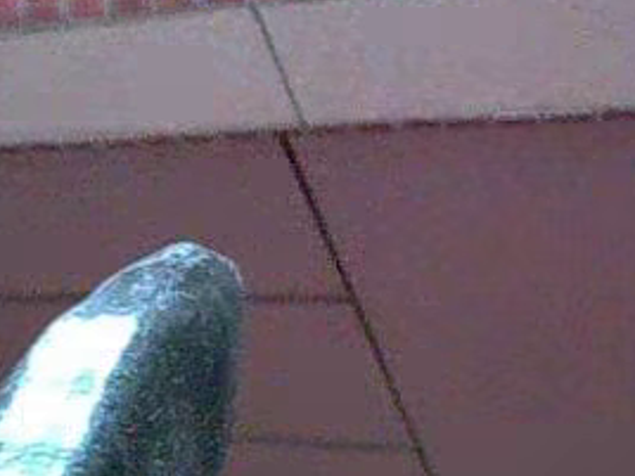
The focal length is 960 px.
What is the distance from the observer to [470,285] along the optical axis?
0.504m

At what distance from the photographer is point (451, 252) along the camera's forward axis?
0.487 meters

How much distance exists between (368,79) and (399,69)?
13 millimetres

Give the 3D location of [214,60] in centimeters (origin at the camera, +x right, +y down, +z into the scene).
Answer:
(-3.7, -6.6, 36.0)

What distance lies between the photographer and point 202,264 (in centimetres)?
9.4

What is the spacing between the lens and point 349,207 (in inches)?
18.90

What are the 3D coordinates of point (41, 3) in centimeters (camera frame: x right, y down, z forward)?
(-10.2, -8.8, 37.5)

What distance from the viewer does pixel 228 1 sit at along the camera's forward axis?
340 mm

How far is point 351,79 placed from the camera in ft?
1.137

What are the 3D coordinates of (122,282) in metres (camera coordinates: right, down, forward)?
(-0.017, 0.004, 0.087)

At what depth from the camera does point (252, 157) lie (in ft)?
1.554

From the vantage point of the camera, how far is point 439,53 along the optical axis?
325mm

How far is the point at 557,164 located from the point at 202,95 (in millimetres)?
154

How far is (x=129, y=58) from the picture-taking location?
14.66 inches

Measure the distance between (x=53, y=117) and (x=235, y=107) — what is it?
8.5 cm
